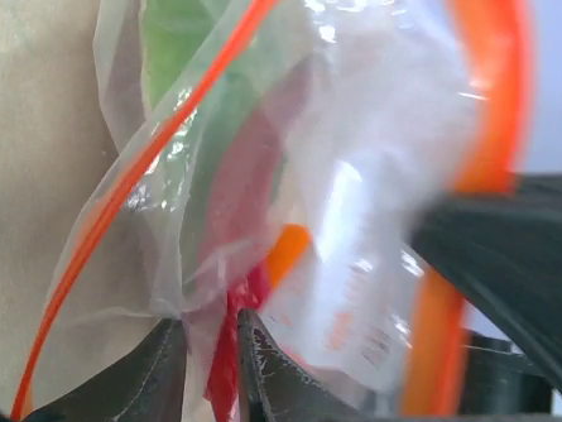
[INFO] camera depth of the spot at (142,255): 22.3 cm
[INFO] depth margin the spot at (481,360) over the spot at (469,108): 25.5 cm
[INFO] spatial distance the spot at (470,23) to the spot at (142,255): 17.6 cm
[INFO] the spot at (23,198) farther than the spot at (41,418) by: 11.0 cm
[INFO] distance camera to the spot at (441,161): 9.4 cm
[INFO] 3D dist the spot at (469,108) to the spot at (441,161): 1.1 cm
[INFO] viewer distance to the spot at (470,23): 8.3 cm
